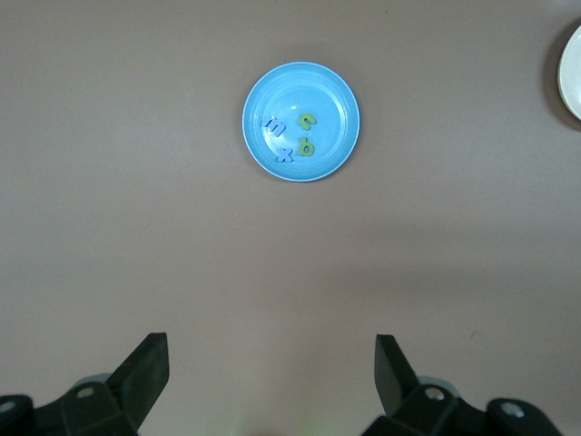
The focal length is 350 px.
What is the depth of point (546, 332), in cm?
65.9
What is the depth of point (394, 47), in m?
0.60
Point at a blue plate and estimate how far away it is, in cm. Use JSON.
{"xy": [301, 111], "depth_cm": 61.4}
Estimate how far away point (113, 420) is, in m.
0.09
